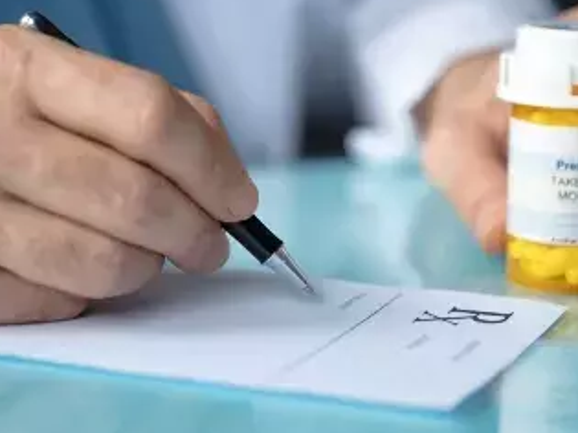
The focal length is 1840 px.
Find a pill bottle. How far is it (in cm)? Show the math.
Pixel: (569, 153)
Endpoints: (564, 292), (577, 22)
Apparent size = sqrt((577 - 564)^2 + (292 - 22)^2) = 270 px
Real size ≈ 7.7 cm
Distance = focal length * real size / apparent size = 1840 * 7.7 / 270 = 52.5 cm
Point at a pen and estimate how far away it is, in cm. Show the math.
Pixel: (237, 232)
Endpoints: (32, 11), (314, 290)
Apparent size = sqrt((314 - 32)^2 + (290 - 11)^2) = 397 px
Real size ≈ 11.1 cm
Distance = focal length * real size / apparent size = 1840 * 11.1 / 397 = 51.4 cm
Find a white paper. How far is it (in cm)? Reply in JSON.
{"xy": [277, 336], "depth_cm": 48.5}
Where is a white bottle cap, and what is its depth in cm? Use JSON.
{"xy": [575, 66], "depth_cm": 51.5}
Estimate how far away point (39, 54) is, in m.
0.479
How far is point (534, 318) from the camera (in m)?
0.506
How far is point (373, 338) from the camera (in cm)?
48.4
